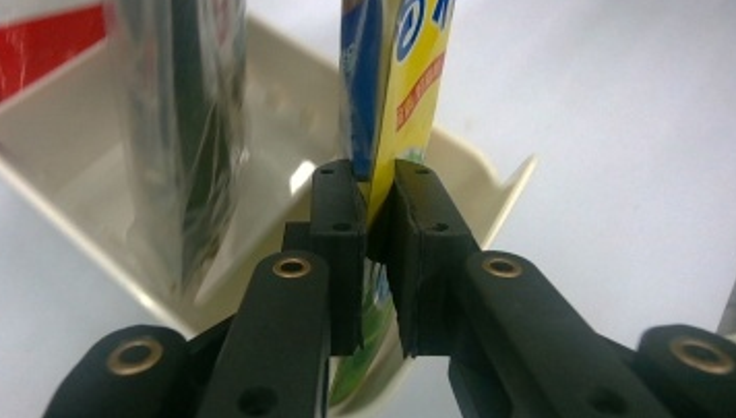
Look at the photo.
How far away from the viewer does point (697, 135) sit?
30.3cm.
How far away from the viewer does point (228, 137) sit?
13.1cm.
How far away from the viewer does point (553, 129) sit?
29.0cm.
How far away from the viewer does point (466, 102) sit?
29.3cm.
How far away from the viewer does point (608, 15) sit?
35.5cm.
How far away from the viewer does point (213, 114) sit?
11.7cm.
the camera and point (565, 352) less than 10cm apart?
Yes.
